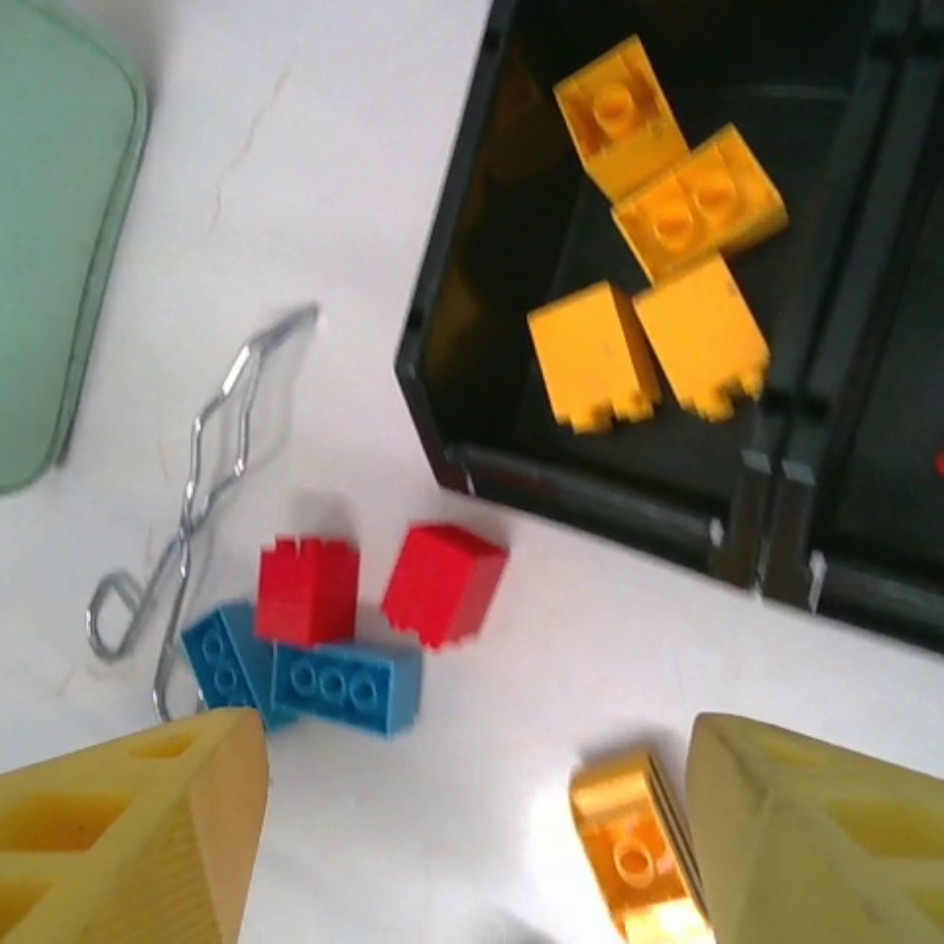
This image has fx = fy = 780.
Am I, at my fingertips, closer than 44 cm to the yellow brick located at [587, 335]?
yes
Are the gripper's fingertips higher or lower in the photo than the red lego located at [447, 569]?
lower
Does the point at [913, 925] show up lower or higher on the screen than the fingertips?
lower
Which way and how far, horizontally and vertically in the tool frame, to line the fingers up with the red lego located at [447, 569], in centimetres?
left 1.1 cm, down 9.2 cm
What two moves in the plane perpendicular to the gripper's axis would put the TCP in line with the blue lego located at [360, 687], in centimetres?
left 4.8 cm, down 15.3 cm
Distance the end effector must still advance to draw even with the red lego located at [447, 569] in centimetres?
roughly 17.6 cm
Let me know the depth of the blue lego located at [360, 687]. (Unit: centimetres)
roughly 32.3 cm
